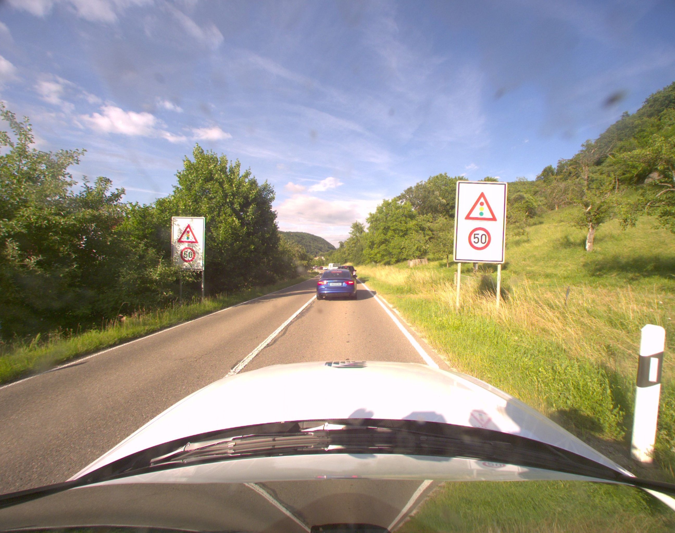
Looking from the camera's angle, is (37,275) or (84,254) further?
(84,254)

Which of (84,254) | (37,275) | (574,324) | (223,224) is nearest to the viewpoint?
(574,324)

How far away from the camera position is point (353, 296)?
36.5 ft

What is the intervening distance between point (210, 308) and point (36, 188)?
5.22 m

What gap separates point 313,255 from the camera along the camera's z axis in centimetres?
5193

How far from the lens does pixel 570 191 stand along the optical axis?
17.8 m

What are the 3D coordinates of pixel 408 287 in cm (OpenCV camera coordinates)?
(378, 126, 1437)

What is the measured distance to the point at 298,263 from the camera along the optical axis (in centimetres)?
3962

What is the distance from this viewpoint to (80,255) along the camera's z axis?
28.5ft

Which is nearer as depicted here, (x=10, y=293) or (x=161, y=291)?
(x=10, y=293)

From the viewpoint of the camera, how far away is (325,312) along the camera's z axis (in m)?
8.28

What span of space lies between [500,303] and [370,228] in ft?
129

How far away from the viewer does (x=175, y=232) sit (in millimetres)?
11636

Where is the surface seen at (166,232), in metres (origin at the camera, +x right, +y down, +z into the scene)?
(-8.82, -1.59, 12.65)

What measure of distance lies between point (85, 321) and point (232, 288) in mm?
7017

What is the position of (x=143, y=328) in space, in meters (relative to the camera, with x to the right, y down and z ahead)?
(-4.71, 1.49, 5.97)

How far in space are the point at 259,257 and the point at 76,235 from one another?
8285mm

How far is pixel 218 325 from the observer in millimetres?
6593

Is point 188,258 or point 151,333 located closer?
point 151,333

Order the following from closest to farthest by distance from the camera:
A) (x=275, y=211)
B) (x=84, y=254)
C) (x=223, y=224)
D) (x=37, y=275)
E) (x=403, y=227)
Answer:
(x=37, y=275) < (x=84, y=254) < (x=223, y=224) < (x=275, y=211) < (x=403, y=227)

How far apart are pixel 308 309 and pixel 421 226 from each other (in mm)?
47294

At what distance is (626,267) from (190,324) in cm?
1873

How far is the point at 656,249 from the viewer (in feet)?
43.0
